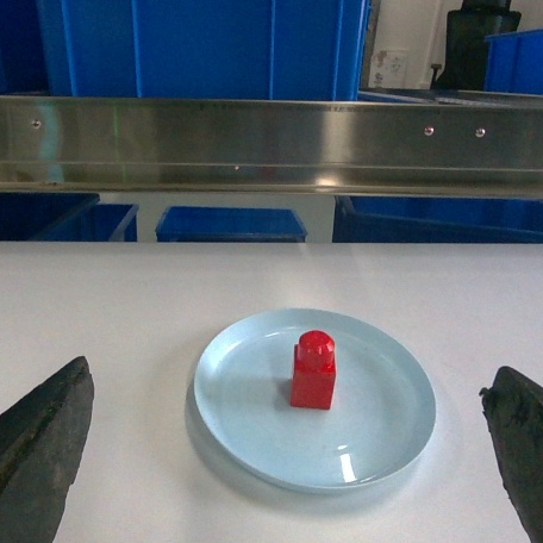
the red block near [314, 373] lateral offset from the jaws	37 mm right
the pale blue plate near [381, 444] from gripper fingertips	269 mm
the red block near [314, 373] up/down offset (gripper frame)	169 mm down
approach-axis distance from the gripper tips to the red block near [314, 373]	186 mm
